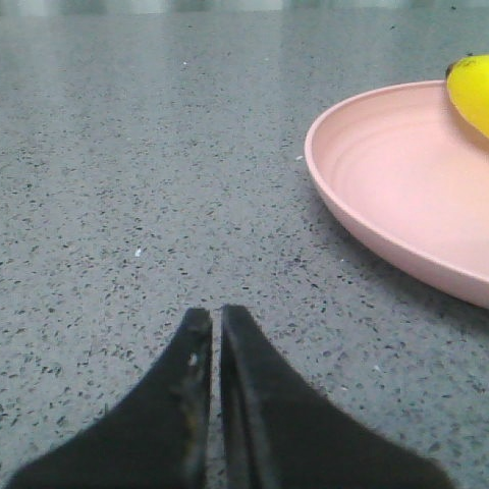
Q1. Suppose someone pokes the pink plate at x=431, y=196 so it slides left in the picture; does it go toward the centre or away from the centre of the frame?
A1. toward the centre

Q2. Counting pixel columns from the left edge, does the pink plate at x=431, y=196 come before the middle column?
A2. no

